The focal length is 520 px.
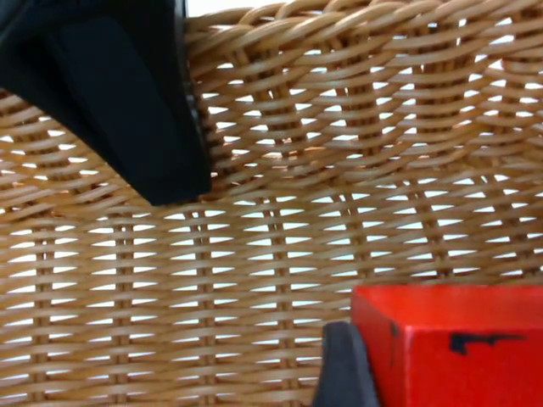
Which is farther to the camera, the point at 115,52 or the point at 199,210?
the point at 199,210

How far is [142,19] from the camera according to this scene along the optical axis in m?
0.11

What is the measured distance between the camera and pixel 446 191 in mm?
174

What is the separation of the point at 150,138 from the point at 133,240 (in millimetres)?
54

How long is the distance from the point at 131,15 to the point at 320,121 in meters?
0.07

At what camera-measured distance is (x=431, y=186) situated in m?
0.17

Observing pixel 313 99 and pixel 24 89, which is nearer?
pixel 24 89

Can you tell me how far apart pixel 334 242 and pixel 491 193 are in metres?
0.05

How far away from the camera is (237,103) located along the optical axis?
5.90 inches

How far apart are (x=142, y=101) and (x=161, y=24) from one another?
0.067 ft

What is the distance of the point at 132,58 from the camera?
118 millimetres

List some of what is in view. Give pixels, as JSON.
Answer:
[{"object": "red block", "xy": [458, 348]}]

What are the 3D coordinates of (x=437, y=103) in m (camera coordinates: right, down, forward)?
(0.050, -0.034, 0.155)

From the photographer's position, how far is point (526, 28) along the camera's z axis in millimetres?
137

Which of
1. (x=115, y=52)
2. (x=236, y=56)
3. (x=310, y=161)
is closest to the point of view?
(x=115, y=52)

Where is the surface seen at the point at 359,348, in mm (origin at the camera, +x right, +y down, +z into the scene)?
(18, 26, 104)

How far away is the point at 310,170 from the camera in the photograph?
17.1 centimetres

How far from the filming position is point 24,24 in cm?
10.8
